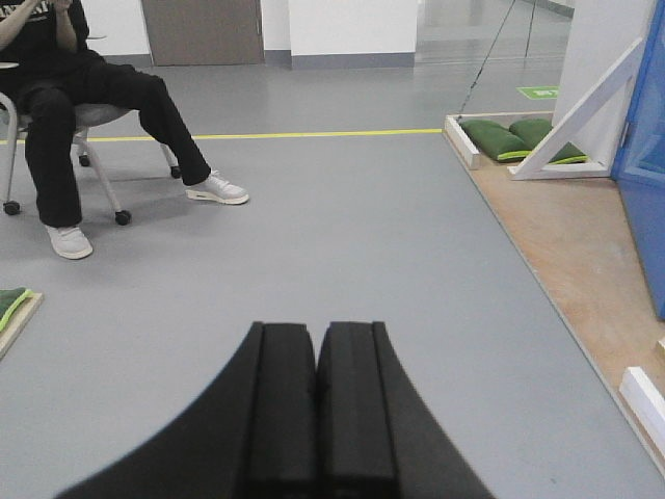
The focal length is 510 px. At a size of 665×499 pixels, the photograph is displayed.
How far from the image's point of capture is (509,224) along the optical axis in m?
1.893

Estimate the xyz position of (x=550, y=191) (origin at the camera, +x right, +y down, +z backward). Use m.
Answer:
(0.933, -0.143, -2.090)

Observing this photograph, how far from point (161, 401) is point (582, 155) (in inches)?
78.44

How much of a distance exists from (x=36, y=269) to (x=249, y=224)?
0.740 meters

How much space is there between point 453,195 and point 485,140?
0.479 metres

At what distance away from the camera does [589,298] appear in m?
1.508

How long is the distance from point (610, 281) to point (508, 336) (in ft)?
1.422

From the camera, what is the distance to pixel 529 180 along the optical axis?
2195mm

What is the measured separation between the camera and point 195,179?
2050 mm

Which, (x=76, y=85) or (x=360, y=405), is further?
(x=76, y=85)

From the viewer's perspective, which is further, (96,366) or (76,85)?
(76,85)

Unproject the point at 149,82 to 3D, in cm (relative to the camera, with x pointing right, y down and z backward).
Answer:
(-60.3, -51.2, -183.4)

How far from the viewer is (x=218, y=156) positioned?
8.453 ft

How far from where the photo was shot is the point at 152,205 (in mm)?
2139

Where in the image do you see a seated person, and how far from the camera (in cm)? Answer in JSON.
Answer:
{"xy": [73, 94], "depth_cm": 179.9}

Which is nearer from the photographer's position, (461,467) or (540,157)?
(461,467)

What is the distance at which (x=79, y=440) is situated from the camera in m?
1.158

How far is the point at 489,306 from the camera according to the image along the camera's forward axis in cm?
151.1
